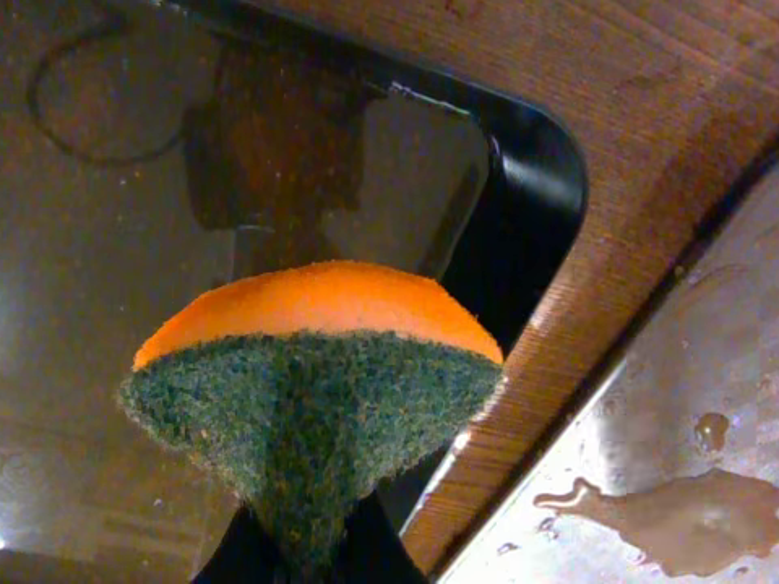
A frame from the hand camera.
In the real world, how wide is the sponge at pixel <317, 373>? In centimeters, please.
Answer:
4.2 centimeters.
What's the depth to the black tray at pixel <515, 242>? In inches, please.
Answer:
6.6 inches.
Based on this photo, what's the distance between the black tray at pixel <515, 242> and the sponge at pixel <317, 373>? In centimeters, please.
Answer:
12.1 centimeters.
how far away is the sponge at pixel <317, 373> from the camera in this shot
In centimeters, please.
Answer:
6.9 centimeters.
